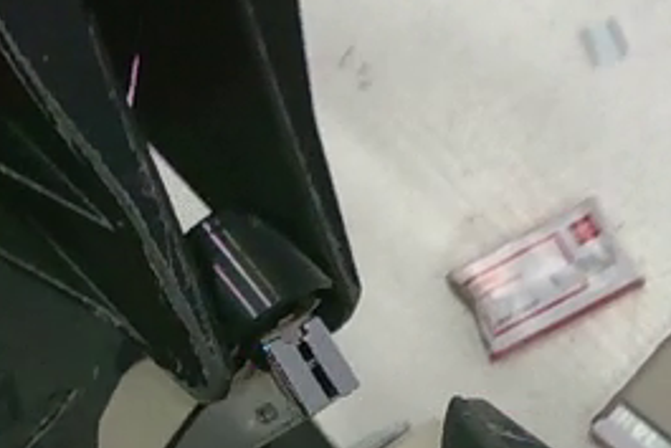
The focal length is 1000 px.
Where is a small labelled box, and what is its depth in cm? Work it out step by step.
Location: (563, 269)
Endpoints: (477, 315), (615, 241)
Apparent size = √((615 − 477)² + (315 − 241)²) = 157 px
Actual size ≈ 6.2 cm
Depth = focal length × actual size ÷ apparent size = 1000 × 6.2 ÷ 157 = 39.5 cm
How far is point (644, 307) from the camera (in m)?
0.396
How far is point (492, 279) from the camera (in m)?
0.405
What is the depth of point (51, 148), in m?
0.184
